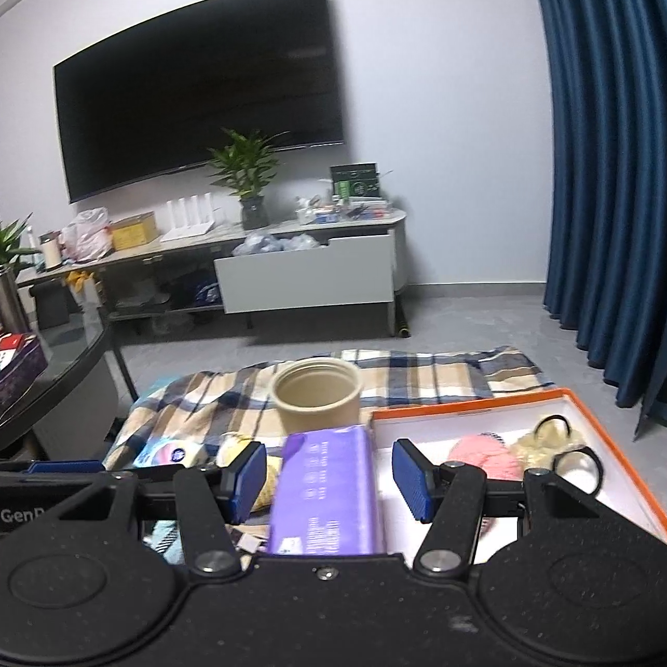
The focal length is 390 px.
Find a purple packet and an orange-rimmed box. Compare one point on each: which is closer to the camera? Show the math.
Purple packet: at (323, 511), depth ≈ 23.0 cm
Orange-rimmed box: at (433, 426), depth ≈ 40.1 cm
Compare the depths: 23.0 < 40.1
Closer: purple packet
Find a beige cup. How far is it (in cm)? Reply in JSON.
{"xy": [314, 394], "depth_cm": 39.9}
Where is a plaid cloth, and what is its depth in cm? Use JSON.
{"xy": [205, 405], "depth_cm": 52.8}
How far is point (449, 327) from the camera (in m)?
1.525
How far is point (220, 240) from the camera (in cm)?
135.9
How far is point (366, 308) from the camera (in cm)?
174.3
